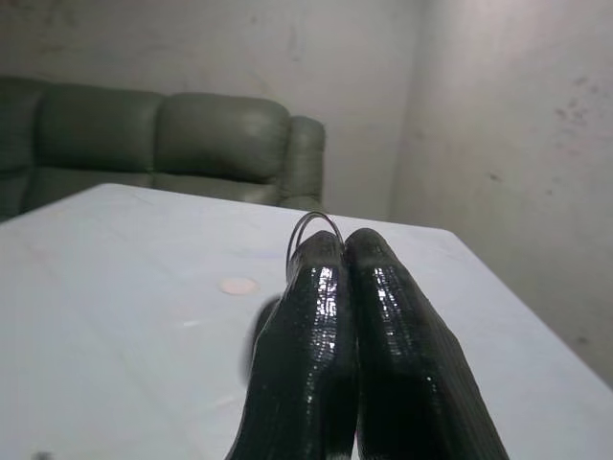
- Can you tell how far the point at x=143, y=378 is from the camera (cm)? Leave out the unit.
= 30.3
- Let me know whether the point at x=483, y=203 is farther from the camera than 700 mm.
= Yes
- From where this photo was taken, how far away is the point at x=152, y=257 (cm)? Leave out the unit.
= 51.8
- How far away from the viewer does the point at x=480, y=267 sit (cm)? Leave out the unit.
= 64.6
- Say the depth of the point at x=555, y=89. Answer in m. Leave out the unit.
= 0.742
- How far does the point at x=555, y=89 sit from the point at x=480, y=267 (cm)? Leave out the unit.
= 39.1
